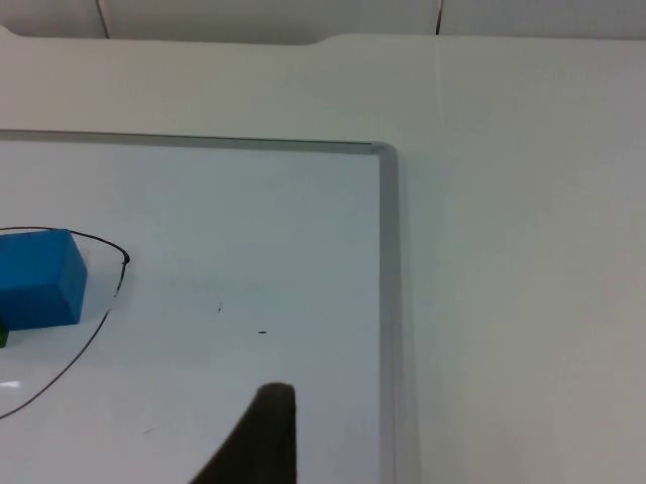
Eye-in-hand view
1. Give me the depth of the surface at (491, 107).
62.5cm
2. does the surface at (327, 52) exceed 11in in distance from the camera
yes
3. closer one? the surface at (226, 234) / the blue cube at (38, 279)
the blue cube at (38, 279)
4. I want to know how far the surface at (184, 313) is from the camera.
45.6cm
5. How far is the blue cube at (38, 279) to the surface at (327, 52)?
42.1cm
